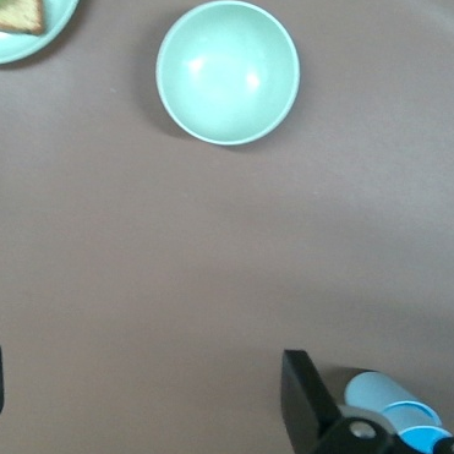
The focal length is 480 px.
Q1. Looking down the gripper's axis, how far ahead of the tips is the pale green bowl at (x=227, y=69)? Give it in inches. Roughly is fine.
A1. 14 inches.

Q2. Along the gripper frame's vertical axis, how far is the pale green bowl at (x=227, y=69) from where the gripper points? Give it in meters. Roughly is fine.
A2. Up by 0.17 meters.

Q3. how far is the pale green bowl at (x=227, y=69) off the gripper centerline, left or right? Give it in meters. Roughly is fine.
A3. Right by 0.07 meters.

